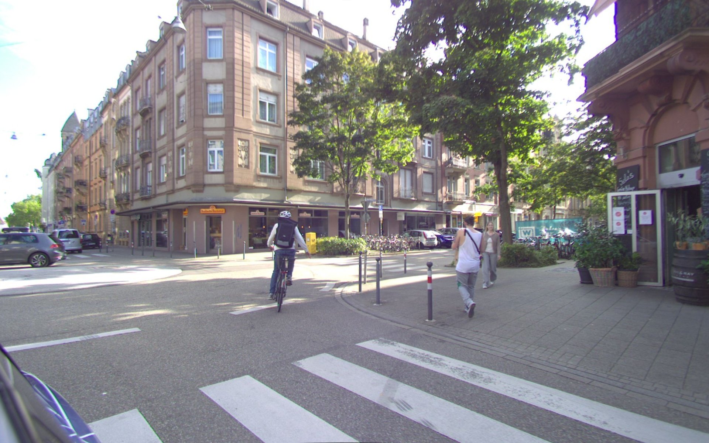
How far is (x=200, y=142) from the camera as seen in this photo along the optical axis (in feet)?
76.3

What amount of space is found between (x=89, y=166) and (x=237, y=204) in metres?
41.0

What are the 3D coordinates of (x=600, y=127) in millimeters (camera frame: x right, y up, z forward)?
(21811, 7819, 31891)

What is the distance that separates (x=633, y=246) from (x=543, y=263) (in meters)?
5.78

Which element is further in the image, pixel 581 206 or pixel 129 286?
pixel 581 206

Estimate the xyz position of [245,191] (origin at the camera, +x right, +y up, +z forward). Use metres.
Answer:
(-6.68, 1.82, 23.68)

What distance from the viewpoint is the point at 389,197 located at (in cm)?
3334

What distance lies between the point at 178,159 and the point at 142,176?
27.5 feet

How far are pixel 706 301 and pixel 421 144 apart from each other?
32.0m

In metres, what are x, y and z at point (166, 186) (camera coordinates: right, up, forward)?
(-13.52, 2.39, 27.26)

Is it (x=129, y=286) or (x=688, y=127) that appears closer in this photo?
(x=688, y=127)

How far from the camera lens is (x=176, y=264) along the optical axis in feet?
53.9

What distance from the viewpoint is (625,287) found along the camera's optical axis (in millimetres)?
7794

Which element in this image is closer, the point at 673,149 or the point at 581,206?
the point at 673,149

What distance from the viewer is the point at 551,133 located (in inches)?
567

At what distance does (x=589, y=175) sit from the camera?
33011 millimetres

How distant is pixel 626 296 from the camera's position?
693cm

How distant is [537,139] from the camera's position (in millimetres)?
14635

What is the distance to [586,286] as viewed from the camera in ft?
26.2

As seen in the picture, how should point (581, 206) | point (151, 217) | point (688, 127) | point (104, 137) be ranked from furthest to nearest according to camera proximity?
point (581, 206) > point (104, 137) > point (151, 217) > point (688, 127)

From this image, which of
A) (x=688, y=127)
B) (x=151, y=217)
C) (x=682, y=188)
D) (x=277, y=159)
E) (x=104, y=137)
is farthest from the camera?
(x=104, y=137)

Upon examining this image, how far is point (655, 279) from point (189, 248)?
2296cm

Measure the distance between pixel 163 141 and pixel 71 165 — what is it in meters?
50.4
